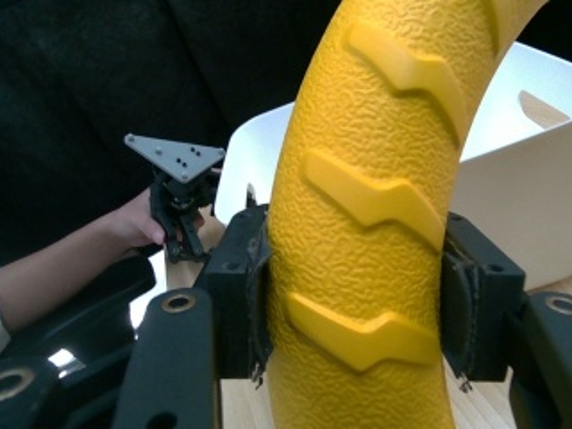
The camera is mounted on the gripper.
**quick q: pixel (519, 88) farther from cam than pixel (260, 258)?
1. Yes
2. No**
1. Yes

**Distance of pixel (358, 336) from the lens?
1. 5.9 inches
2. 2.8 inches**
2. 2.8 inches

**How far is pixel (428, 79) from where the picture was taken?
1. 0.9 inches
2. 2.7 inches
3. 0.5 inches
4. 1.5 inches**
2. 2.7 inches

